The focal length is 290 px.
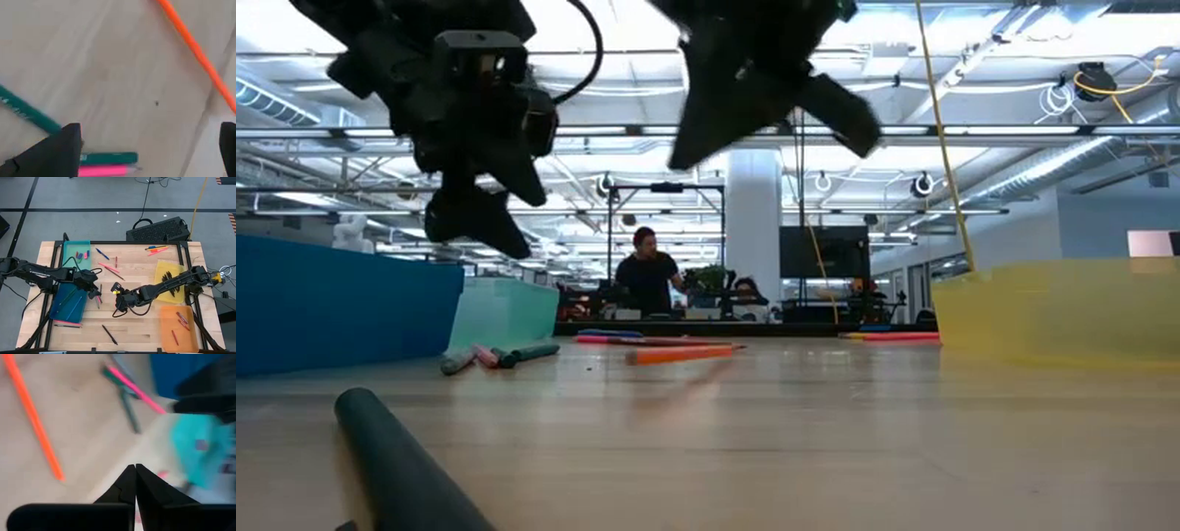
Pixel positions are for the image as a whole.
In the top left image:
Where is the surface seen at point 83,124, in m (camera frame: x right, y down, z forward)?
(-0.023, 0.024, 0.192)

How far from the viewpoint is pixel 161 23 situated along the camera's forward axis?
237 mm

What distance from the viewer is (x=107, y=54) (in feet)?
0.68

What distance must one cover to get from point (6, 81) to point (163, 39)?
0.424 ft

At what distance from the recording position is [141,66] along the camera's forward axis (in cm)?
22.2

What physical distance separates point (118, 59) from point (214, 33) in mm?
113

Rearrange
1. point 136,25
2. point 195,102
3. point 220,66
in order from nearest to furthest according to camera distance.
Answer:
1. point 136,25
2. point 195,102
3. point 220,66

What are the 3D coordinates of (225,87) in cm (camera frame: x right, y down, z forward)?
(10.3, -0.1, 26.7)

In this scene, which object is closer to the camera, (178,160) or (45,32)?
(45,32)

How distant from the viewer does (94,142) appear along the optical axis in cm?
19.4

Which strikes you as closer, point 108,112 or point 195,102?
point 108,112

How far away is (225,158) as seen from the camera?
4.02 inches

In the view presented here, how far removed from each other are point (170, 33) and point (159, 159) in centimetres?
10.5

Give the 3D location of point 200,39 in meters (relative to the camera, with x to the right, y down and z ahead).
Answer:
(0.076, -0.046, 0.259)

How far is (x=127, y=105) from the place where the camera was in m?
0.21

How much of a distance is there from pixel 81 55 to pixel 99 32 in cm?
2.4

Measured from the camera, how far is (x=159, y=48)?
233mm

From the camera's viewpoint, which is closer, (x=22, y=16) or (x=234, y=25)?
(x=22, y=16)

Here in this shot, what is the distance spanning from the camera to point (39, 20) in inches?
7.35

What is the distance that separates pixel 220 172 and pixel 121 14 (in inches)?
6.36

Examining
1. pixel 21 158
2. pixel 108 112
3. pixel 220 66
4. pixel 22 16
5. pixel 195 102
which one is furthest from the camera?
pixel 220 66

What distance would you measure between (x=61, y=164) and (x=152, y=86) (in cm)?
15.1

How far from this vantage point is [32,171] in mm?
68
